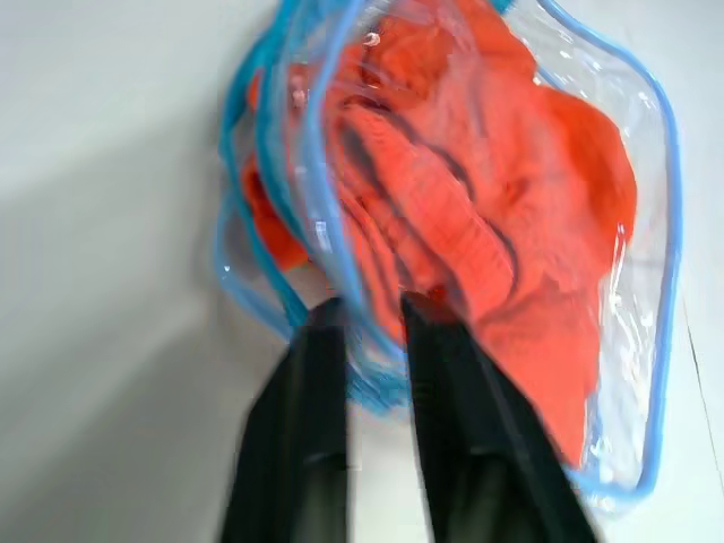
The point at (518, 225) from the point at (413, 270), distance (cm)? Format: JSON
Answer:
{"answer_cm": 5.7}
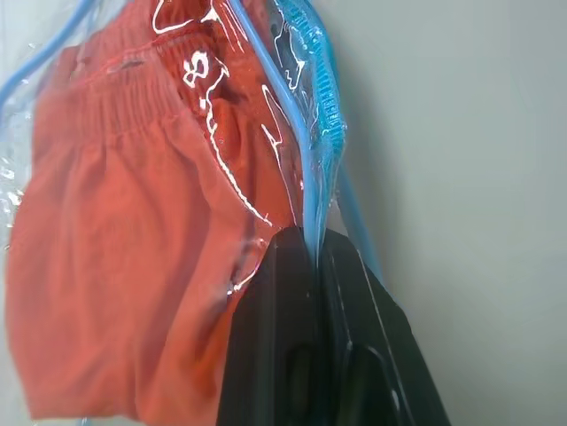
The point at (229, 262) from the point at (301, 144), distance (cm)? Format: JSON
Answer:
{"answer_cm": 4.5}
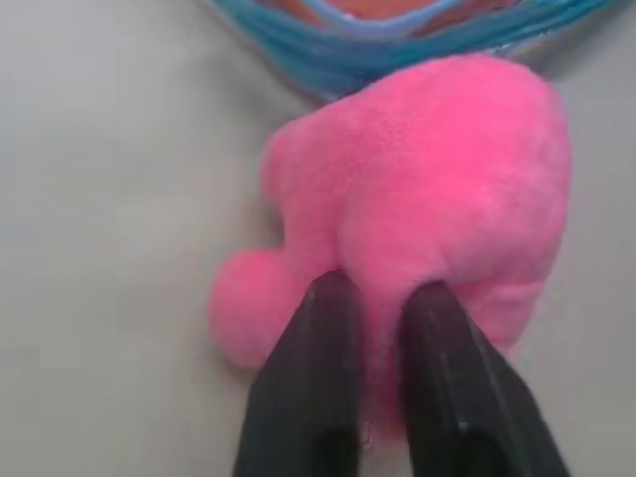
The point at (446, 206) from the point at (331, 144), distance (cm)? Format: JSON
Answer:
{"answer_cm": 3.4}
